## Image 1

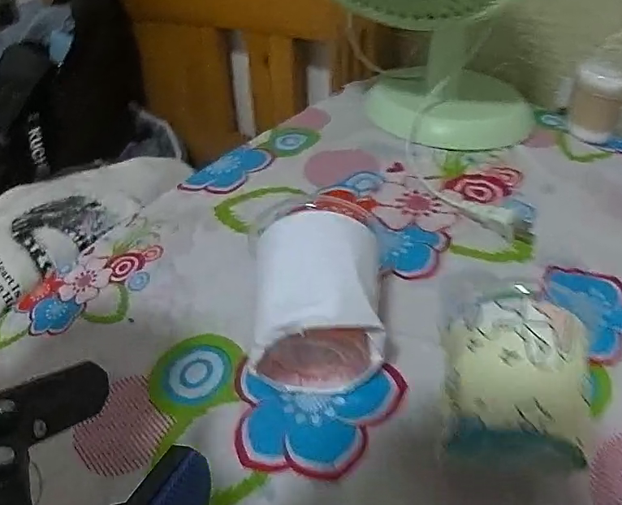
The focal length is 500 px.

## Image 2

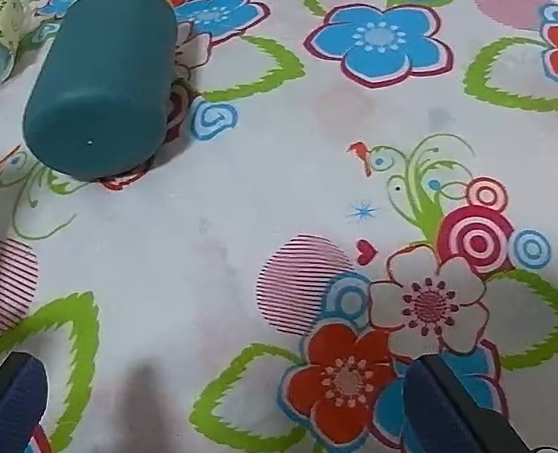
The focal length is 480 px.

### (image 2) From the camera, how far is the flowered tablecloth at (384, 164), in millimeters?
190

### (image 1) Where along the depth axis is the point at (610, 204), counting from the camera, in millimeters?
360

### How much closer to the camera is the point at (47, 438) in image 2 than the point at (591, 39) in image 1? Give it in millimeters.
287

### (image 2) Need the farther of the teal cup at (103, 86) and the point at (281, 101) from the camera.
point at (281, 101)

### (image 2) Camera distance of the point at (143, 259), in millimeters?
181

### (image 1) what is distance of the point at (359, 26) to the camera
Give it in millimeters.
553

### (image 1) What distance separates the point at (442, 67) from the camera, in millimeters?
448

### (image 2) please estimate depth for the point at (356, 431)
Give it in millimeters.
131

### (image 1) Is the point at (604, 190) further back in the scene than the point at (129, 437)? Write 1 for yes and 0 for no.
1

